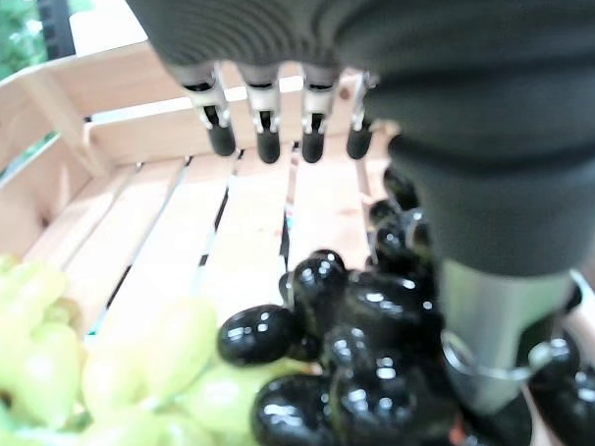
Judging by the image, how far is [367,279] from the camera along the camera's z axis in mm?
100

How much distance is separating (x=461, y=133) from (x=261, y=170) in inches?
10.19

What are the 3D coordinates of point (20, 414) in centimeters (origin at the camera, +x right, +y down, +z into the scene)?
(-10.1, 7.0, 11.0)

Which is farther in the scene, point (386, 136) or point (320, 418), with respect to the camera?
point (386, 136)

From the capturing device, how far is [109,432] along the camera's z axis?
0.299ft

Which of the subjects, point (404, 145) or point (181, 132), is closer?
point (404, 145)

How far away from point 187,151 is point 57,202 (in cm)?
13.3

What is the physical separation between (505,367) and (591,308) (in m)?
0.09

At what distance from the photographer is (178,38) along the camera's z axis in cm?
8.0

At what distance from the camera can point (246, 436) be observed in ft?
0.32

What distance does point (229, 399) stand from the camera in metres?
0.10

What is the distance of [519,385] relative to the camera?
0.07 m

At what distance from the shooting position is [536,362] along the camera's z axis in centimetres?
6.8

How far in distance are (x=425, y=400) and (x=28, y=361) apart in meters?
0.14

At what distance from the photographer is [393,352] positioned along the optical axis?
0.08 m

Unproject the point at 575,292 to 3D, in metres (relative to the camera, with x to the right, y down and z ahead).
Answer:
(0.090, 0.022, 0.096)

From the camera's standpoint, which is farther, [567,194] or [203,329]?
[203,329]
